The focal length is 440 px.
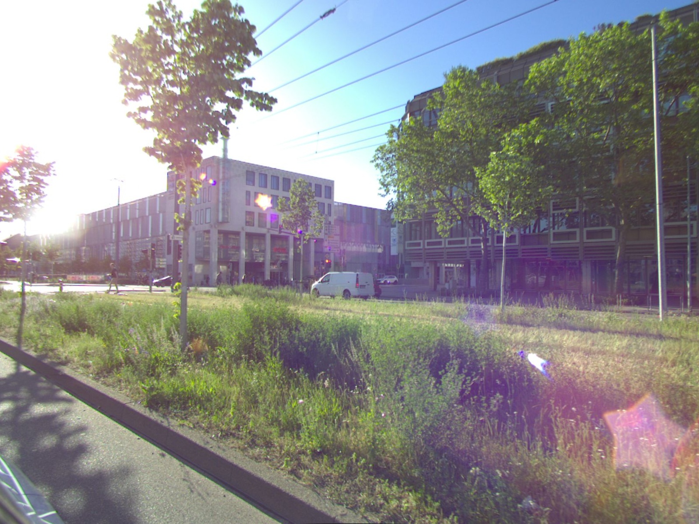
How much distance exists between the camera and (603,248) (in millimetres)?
34405

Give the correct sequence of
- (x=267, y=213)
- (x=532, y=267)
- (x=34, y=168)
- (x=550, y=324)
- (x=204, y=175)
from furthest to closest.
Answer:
(x=267, y=213) → (x=204, y=175) → (x=532, y=267) → (x=34, y=168) → (x=550, y=324)

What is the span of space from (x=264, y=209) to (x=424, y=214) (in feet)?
151

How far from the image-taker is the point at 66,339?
8726mm

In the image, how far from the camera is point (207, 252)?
246 feet

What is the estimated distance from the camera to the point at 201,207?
74.9 metres

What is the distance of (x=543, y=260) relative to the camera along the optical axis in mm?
36480

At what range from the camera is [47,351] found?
24.7 feet

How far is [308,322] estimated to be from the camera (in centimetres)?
705

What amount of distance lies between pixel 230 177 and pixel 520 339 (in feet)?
237

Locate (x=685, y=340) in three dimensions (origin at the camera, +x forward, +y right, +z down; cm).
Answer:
(887, 693, 158)

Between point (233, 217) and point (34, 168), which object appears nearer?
point (34, 168)

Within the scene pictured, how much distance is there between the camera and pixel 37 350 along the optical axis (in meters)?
7.54

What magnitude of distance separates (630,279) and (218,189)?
59981 mm

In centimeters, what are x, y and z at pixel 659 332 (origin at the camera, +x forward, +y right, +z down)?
(1114, 803, 176)

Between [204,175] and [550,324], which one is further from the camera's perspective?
[204,175]

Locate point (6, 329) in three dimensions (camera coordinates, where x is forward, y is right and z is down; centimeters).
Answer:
(1039, -806, 154)

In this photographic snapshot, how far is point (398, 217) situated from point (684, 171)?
21.7m

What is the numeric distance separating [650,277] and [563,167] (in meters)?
17.5

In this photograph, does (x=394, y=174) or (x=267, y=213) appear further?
(x=267, y=213)

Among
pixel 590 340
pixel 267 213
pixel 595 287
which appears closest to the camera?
pixel 590 340

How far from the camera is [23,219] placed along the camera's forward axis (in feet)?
43.8

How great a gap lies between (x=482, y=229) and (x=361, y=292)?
65.5 feet
